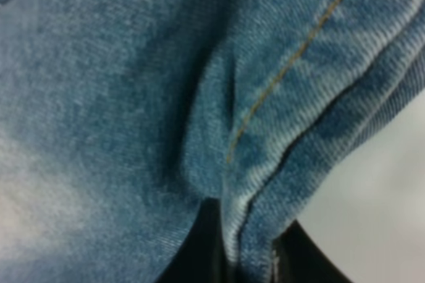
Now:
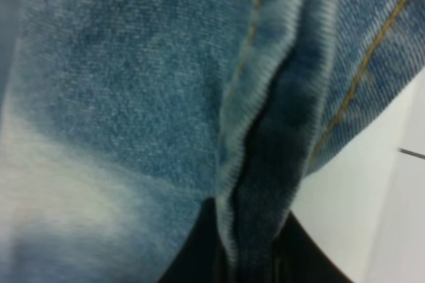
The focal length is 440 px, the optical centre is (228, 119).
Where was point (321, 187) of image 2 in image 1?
out of view
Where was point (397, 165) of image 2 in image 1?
out of view
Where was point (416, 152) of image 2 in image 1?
out of view
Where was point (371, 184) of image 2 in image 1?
out of view
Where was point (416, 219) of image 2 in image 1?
out of view
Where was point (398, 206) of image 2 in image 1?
out of view
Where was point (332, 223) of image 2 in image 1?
out of view
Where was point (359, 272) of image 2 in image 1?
out of view
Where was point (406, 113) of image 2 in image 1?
out of view
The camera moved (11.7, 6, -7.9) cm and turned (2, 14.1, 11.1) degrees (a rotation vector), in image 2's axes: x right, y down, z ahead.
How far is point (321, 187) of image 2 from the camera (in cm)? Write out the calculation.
Same point in image 1: out of view, so can't triangulate
Estimated depth ≈ 42.1 cm
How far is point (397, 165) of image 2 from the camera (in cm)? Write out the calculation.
Same point in image 1: out of view, so can't triangulate
Estimated depth ≈ 46.4 cm
